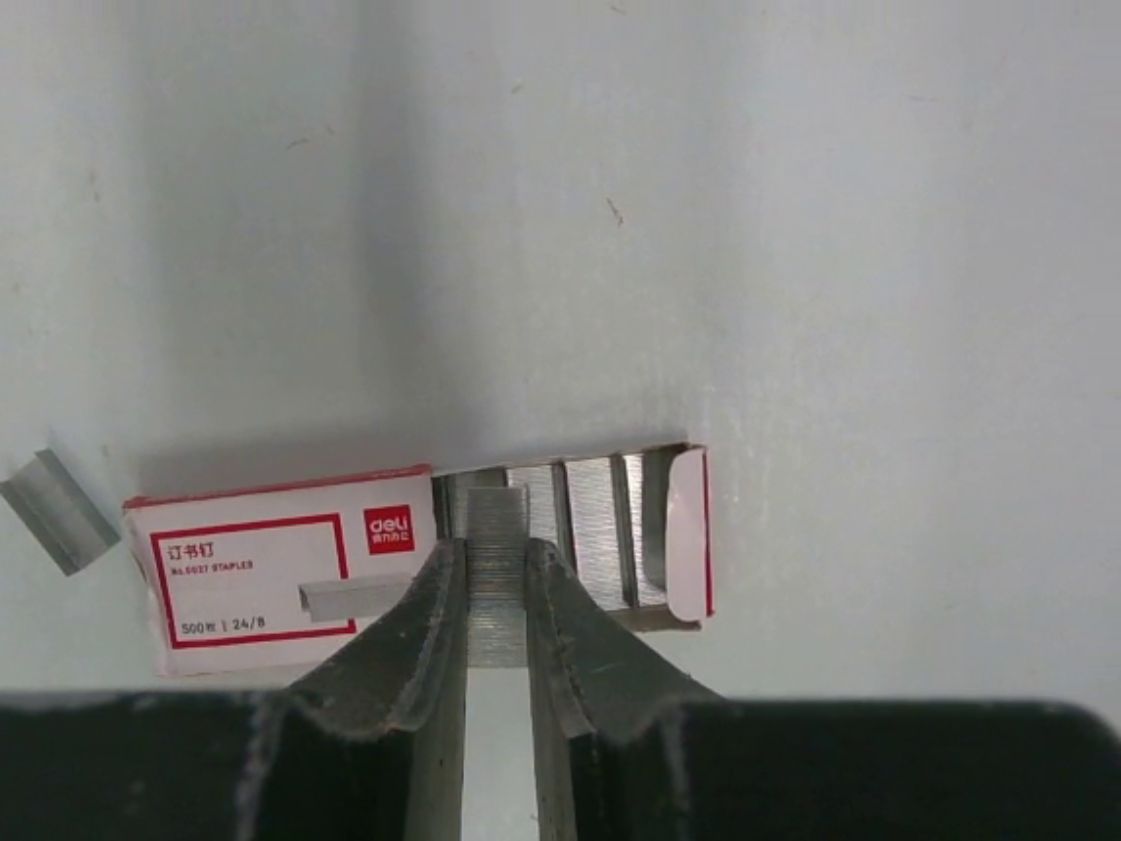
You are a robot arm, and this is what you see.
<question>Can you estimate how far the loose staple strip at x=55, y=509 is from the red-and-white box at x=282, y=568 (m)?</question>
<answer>0.059m</answer>
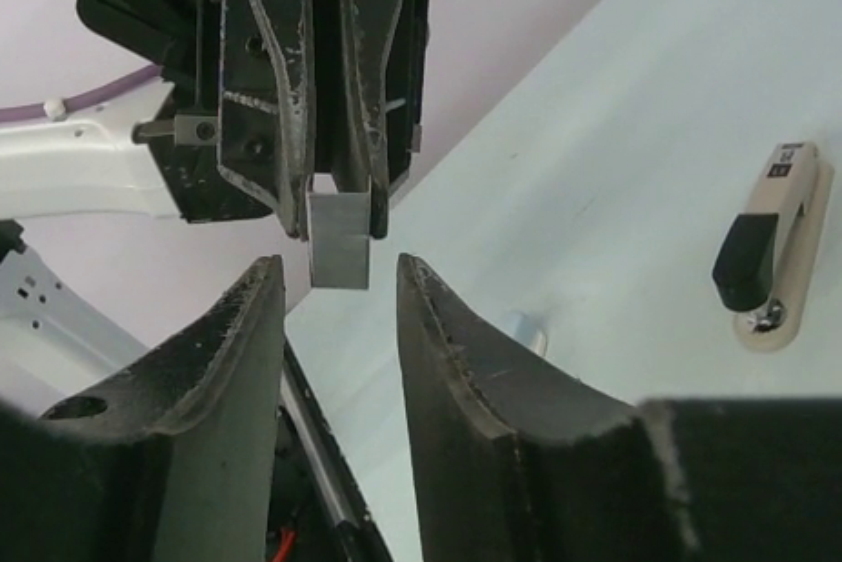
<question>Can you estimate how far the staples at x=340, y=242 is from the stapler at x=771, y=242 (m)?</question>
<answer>0.389m</answer>
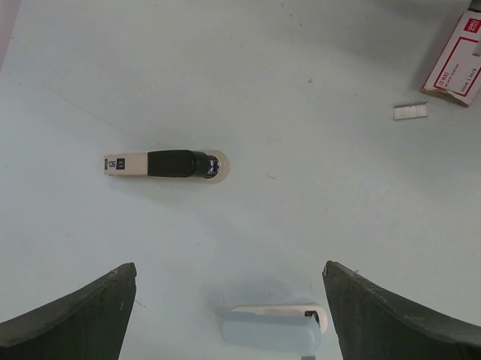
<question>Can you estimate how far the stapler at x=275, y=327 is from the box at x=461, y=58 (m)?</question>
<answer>0.278m</answer>
